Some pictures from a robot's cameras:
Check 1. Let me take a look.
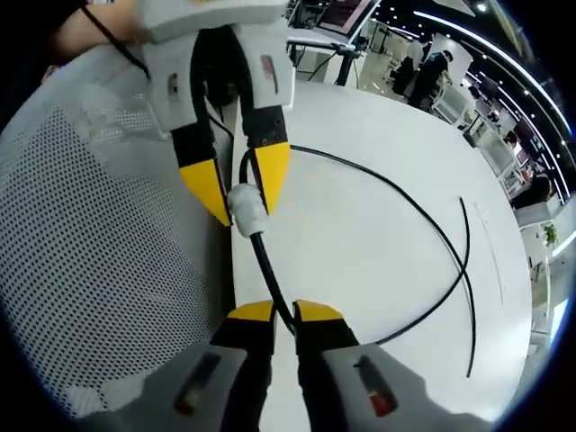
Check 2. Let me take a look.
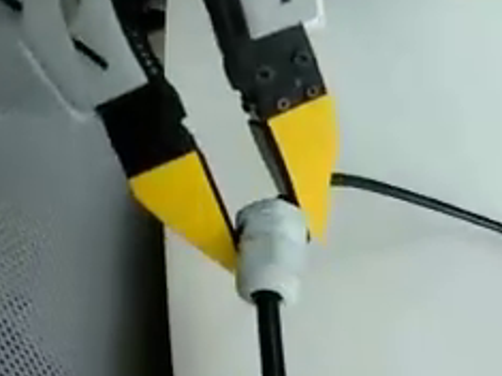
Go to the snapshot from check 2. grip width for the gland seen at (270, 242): 0.019 m
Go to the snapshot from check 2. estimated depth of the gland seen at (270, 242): 0.125 m
